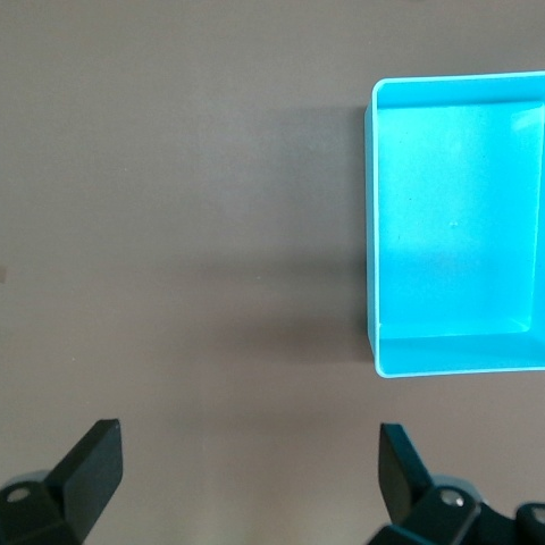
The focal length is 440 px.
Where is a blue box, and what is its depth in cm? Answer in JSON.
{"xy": [486, 165], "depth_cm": 55.0}
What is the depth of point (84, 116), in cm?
54.2
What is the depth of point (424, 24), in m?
0.518
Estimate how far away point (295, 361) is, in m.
0.603
